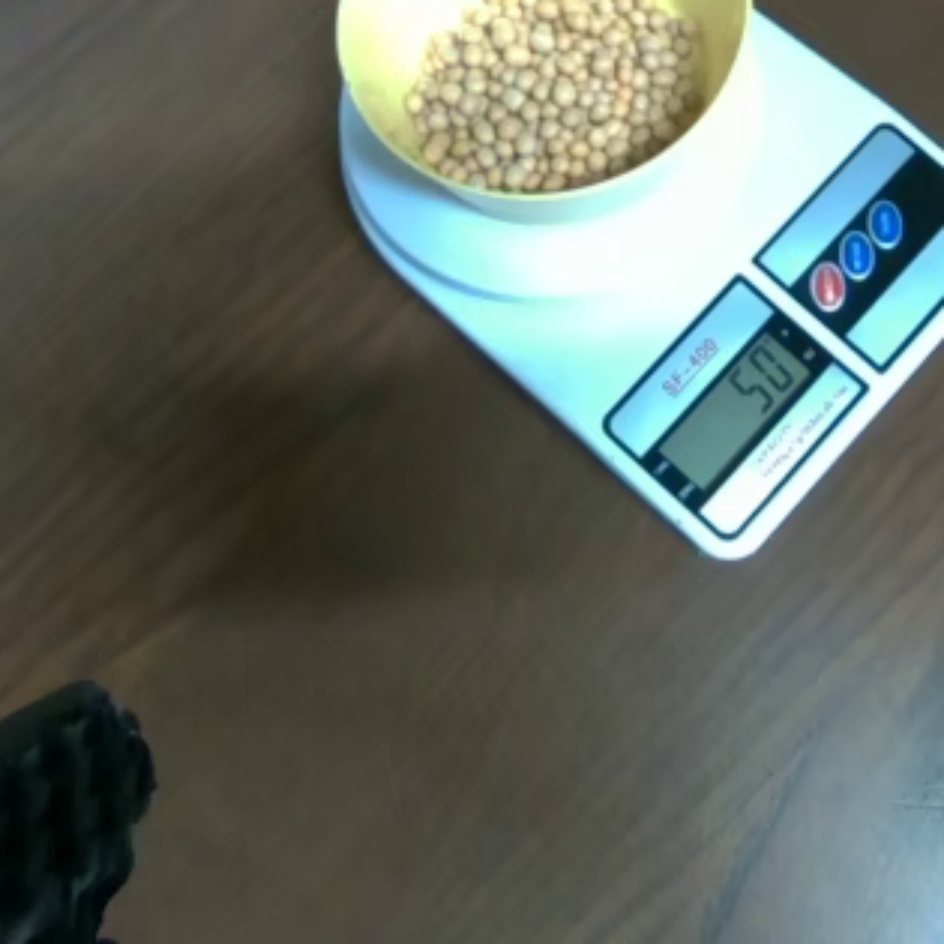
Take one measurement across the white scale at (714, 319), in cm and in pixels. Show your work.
Real size ≈ 15.0 cm
Edge pixels: (511, 369), (798, 43)
Size in the image = √((798 − 511)² + (369 − 43)²) = 434 px
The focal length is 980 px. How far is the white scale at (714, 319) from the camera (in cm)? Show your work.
Distance = focal length × real size / size in the image = 980 × 15.0 / 434 = 33.9 cm
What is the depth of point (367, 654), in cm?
31.7
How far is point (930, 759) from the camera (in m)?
0.29
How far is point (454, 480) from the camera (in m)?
0.33
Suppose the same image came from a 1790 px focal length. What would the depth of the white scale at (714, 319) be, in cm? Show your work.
Distance = focal length × real size / size in the image = 1790 × 15.0 / 434 = 61.9 cm
